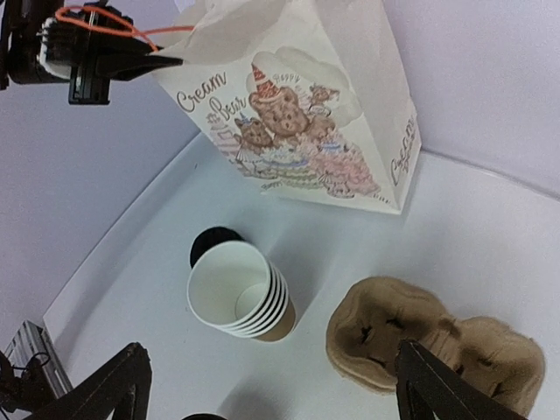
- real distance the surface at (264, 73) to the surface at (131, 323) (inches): 17.4
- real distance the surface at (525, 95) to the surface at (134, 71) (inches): 18.7
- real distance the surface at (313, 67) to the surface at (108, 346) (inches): 20.5
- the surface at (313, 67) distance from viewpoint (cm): 22.0
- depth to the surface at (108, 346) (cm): 43.4
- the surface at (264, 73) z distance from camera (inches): 9.5
